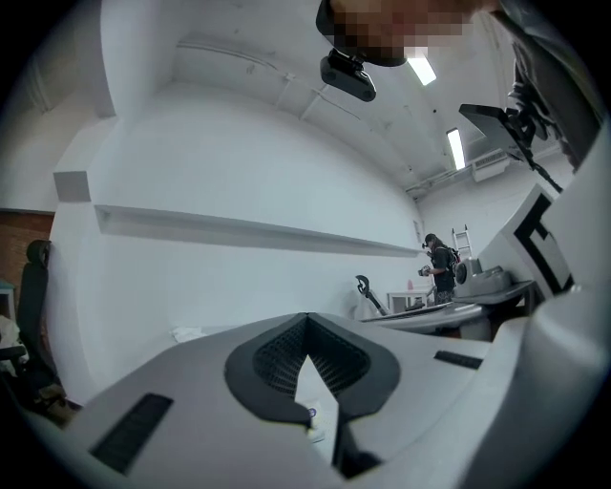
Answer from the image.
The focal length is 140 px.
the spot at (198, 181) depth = 788 mm
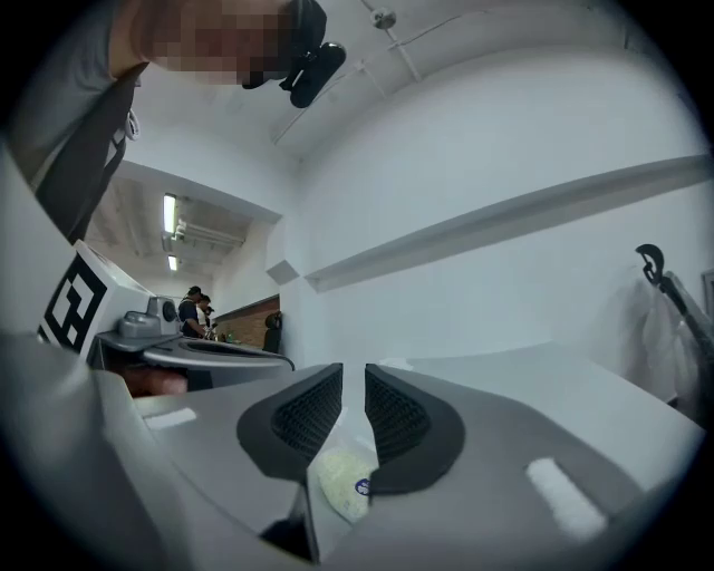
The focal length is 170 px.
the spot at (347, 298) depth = 1338 mm
